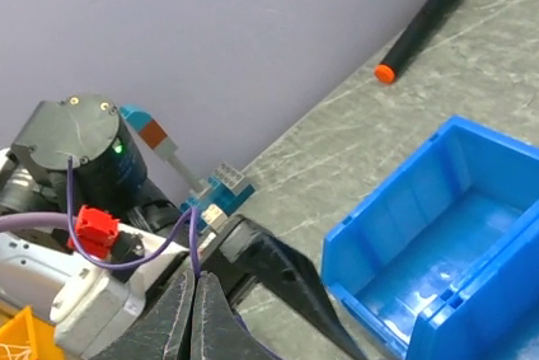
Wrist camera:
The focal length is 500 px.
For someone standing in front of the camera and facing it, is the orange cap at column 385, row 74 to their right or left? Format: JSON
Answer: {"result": "left"}
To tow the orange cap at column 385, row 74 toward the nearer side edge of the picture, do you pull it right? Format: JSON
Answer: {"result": "yes"}
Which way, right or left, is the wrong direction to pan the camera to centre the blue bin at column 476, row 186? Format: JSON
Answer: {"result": "left"}
